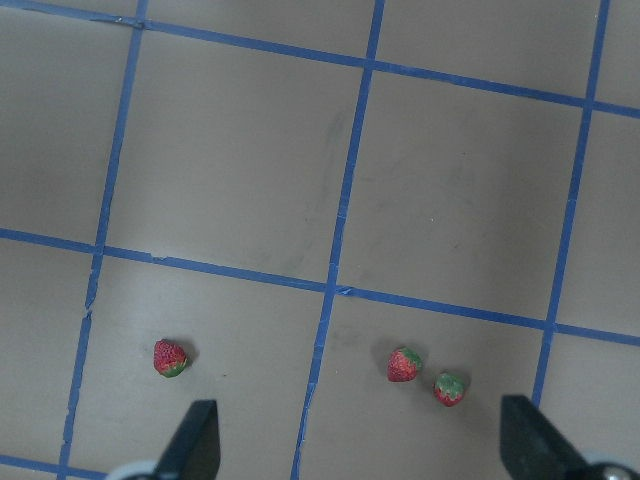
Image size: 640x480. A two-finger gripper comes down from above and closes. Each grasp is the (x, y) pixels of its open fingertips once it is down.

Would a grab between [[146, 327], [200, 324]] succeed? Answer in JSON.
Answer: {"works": false, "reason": "misses"}

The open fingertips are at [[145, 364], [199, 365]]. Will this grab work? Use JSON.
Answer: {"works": true}

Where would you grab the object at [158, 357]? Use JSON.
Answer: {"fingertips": [[150, 333], [191, 376]]}

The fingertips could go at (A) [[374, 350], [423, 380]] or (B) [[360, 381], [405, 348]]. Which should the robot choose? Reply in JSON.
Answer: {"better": "A", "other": "finger_hits_object"}

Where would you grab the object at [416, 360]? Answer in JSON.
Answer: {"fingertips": [[376, 378], [423, 347]]}

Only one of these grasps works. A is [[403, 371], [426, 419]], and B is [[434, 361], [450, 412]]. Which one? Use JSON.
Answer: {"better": "B", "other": "misses"}

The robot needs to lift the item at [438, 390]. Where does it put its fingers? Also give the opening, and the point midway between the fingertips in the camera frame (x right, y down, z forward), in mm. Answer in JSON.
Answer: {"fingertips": [[426, 401], [464, 369]], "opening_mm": 52, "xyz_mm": [130, 150, 485]}

